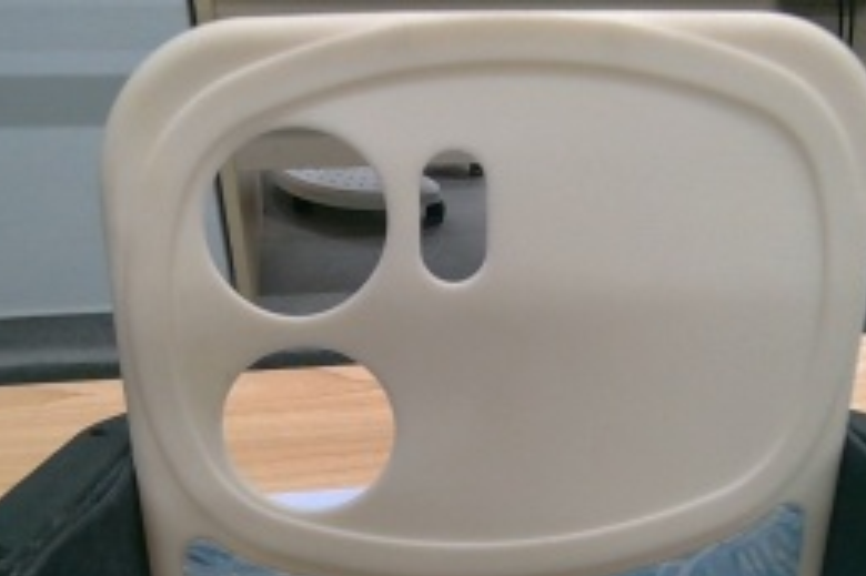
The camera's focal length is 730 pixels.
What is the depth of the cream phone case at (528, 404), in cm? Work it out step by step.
Real size ≈ 7.6 cm
Edges: (128, 404), (847, 404)
Size in pixels = 847 - 128 = 719 px
Distance from the camera = focal length * real size / size in pixels = 730 * 7.6 / 719 = 7.7 cm
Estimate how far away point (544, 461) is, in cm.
7.5
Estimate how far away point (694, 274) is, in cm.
7.0
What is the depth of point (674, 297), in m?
0.070
